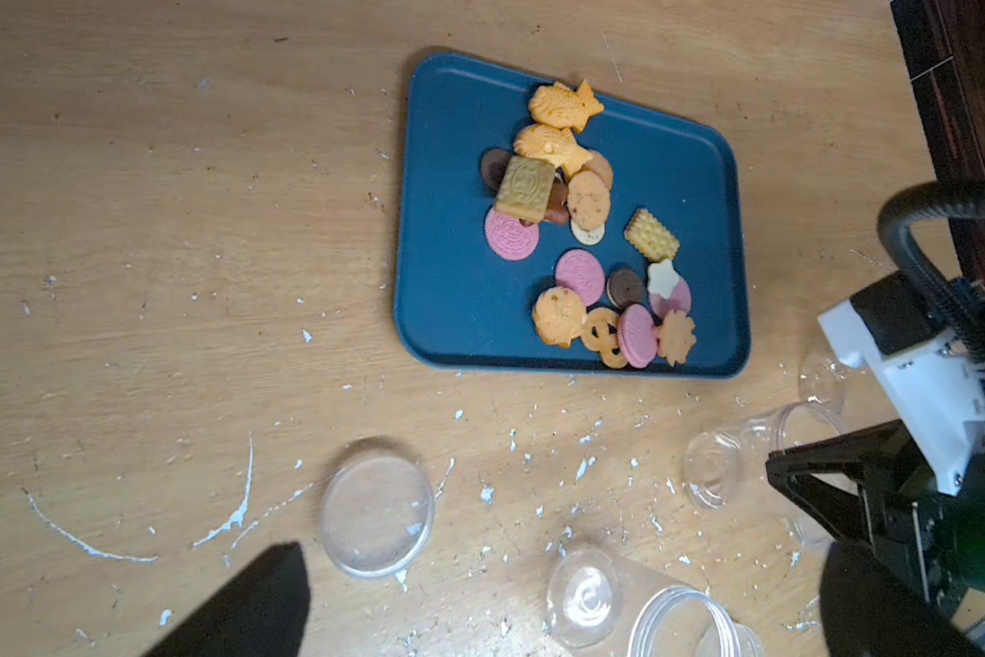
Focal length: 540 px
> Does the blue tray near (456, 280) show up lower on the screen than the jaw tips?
no
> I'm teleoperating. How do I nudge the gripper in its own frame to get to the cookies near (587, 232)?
27 mm to the right, 84 mm down, 338 mm forward
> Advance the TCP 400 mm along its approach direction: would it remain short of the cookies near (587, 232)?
no
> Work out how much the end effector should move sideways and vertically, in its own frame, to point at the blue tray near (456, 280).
70 mm to the left, 92 mm down
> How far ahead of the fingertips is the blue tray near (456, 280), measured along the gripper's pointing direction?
276 mm
